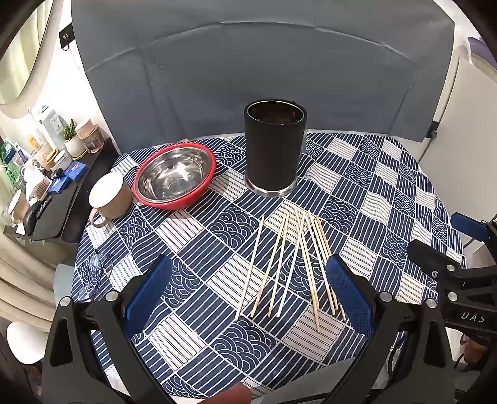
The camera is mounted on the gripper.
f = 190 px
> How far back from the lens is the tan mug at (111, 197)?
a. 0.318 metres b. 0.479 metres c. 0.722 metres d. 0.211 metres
a
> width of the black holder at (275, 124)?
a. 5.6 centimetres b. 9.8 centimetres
b
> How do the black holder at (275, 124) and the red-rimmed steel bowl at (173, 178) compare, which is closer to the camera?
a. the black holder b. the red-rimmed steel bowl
a
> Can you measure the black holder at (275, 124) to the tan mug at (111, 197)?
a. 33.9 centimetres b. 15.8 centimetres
a
